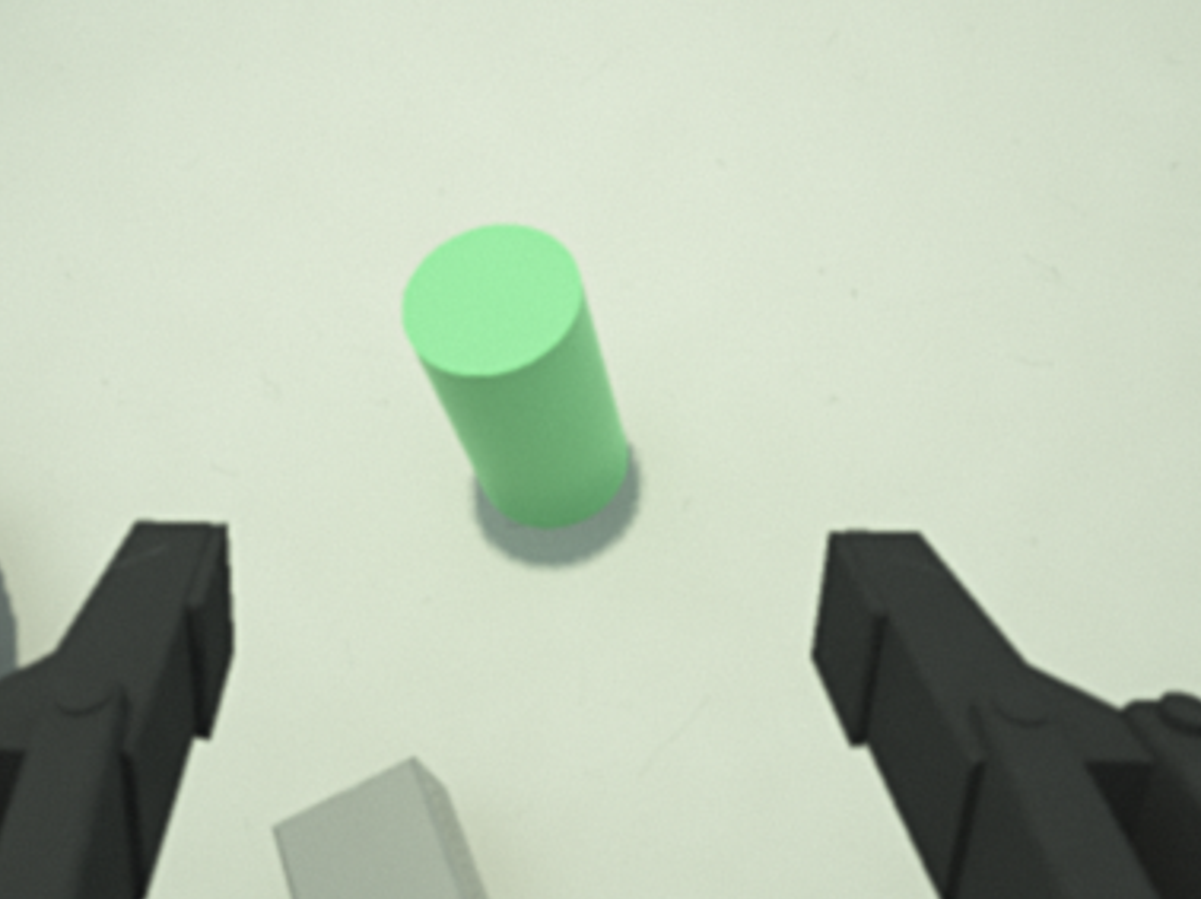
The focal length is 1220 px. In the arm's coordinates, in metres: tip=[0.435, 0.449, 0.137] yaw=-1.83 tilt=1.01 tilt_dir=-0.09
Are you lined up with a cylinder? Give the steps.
Cylinder: pixel (519, 373)
Going straight down, the gripper lands at: (650, 831)
Gap right in the image: about -0.012 m
Gap up in the image: about 0.068 m
Image right, in the arm's axes = (cos(yaw), sin(yaw)) = (cos(-1.83), sin(-1.83)) = (-0.256, -0.967)
Image up, in the arm's axes = (-sin(yaw), cos(yaw)) = (0.967, -0.256)
Move = gap right * image right + gap up * image up = -0.012 * (-0.256, -0.967) + 0.068 * (0.967, -0.256) = (0.069, -0.006) m
New position = tip + move = (0.435, 0.449) + (0.069, -0.006) = (0.504, 0.443) m
Distance to move = sqrt(0.069^2 + (-0.006)^2) = 0.069 m
Lined up (within 0.02 m)? 0.069 >= 0.02, so no
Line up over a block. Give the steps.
Block: pixel (386, 894)
Going straight down, the gripper lands at: (650, 831)
Gap right in the image: about -0.047 m
Gap up in the image: about -0.015 m
Image right, in the arm's axes = (cos(yaw), sin(yaw)) = (cos(-1.83), sin(-1.83)) = (-0.256, -0.967)
Image up, in the arm's axes = (-sin(yaw), cos(yaw)) = (0.967, -0.256)
Move = gap right * image right + gap up * image up = -0.047 * (-0.256, -0.967) + (-0.015) * (0.967, -0.256) = (-0.002, 0.049) m
New position = tip + move = (0.435, 0.449) + (-0.002, 0.049) = (0.433, 0.498) m
Distance to move = sqrt((-0.002)^2 + 0.049^2) = 0.049 m
Already lined up (within 0.02 m)? 0.049 >= 0.02, so no
